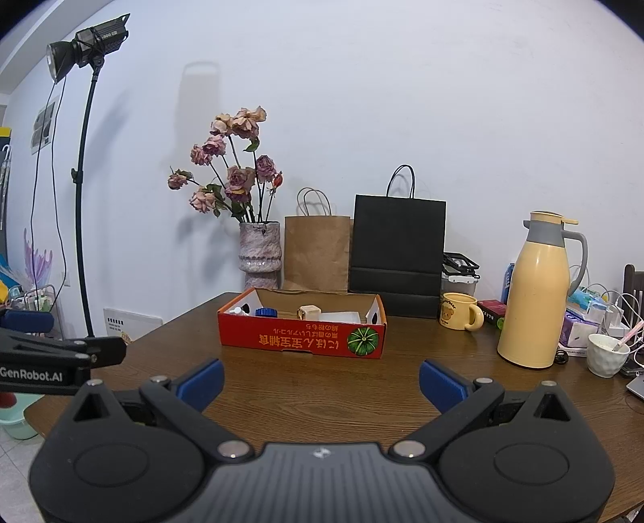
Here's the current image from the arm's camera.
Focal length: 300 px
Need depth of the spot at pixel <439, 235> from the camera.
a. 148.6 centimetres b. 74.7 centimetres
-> b
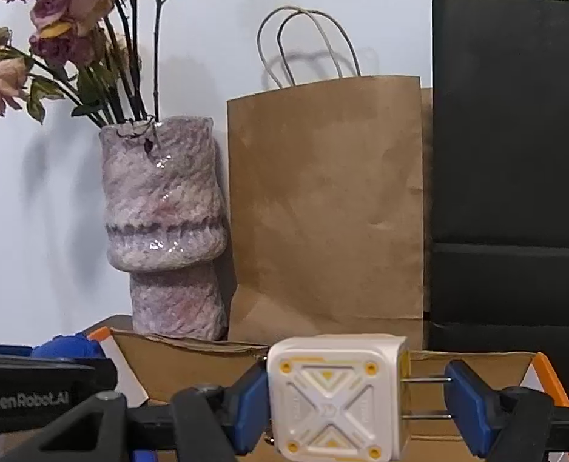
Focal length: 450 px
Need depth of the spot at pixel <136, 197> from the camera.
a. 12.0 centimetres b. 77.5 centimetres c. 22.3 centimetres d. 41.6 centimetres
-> d
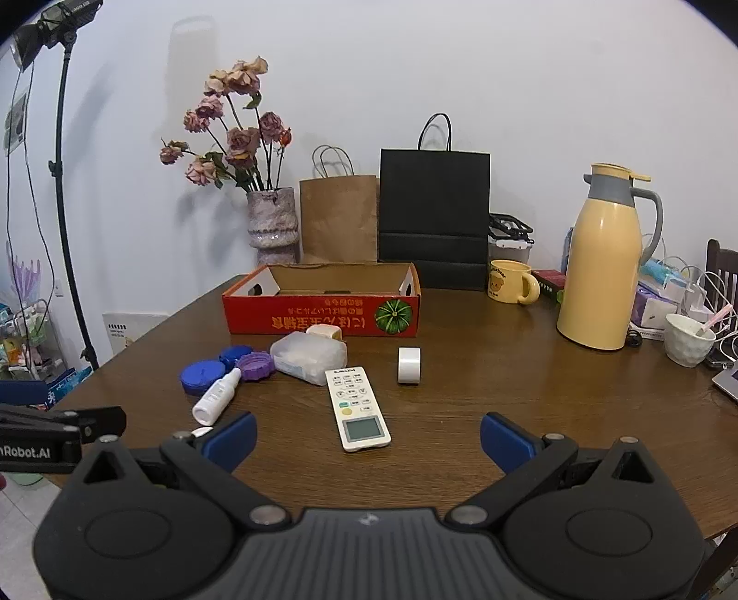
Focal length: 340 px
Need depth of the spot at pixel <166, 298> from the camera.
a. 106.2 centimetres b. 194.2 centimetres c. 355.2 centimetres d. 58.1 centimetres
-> a
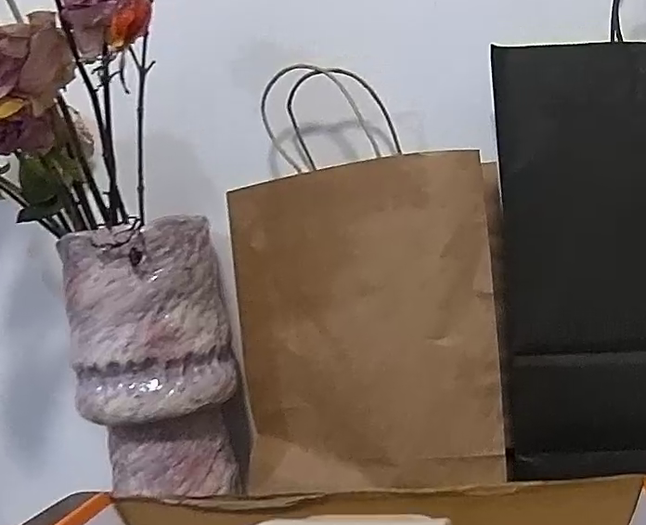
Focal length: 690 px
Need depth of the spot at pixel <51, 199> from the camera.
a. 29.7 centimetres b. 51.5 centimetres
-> b
